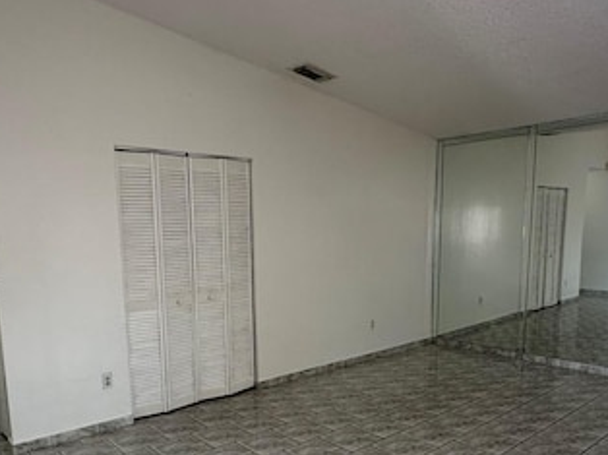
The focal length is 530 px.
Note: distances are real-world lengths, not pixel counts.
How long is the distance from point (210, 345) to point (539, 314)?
16.7ft

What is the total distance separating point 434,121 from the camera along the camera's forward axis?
5.85m

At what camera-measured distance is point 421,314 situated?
6.39 meters

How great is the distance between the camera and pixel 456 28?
12.5 ft

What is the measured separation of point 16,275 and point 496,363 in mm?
4651

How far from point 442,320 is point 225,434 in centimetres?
374

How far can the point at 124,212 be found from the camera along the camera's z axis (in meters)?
3.84

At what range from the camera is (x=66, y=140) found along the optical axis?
3545 millimetres

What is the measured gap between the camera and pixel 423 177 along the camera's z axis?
6.39 metres

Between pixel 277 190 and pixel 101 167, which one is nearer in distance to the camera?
pixel 101 167

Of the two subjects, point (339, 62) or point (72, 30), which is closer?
point (72, 30)

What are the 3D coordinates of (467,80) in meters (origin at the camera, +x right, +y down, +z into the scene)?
(1.33, -1.17, 4.69)

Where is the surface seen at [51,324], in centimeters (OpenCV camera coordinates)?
(-171, 66, 339)

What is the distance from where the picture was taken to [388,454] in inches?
129

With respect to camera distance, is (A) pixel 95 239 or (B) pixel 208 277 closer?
(A) pixel 95 239

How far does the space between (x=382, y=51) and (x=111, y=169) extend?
7.20 feet

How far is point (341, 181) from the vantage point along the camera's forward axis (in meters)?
5.43

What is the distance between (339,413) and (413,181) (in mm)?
3103

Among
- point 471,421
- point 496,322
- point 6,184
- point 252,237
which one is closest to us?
point 6,184

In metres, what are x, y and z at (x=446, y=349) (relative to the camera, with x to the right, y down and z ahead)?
(1.67, 1.48, 6.21)

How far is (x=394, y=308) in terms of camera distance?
601 cm

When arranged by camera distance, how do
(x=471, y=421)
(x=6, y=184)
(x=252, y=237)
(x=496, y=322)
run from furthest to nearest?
(x=496, y=322) → (x=252, y=237) → (x=471, y=421) → (x=6, y=184)

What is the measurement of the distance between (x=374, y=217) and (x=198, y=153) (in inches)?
88.2
